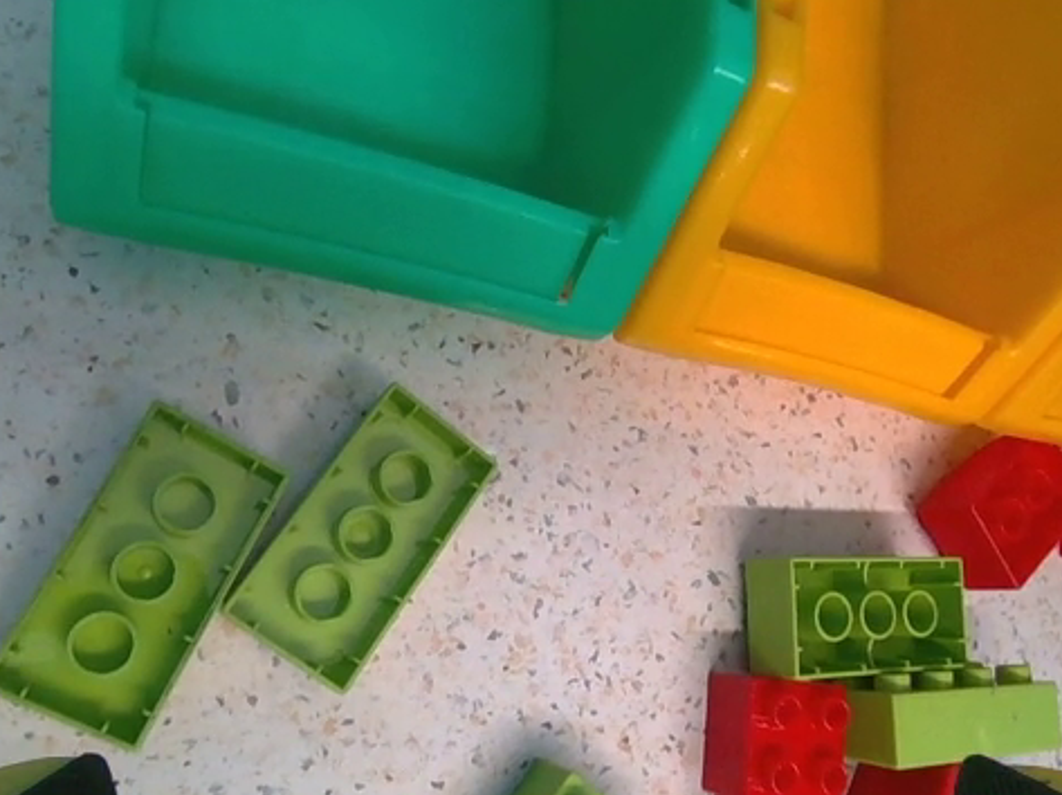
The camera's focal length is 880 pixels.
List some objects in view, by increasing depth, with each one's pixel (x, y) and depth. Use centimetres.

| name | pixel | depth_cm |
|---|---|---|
| lime green toy brick | [324, 594] | 19.4 |
| lime green toy brick | [928, 717] | 22.9 |
| lime green toy brick | [807, 618] | 23.2 |

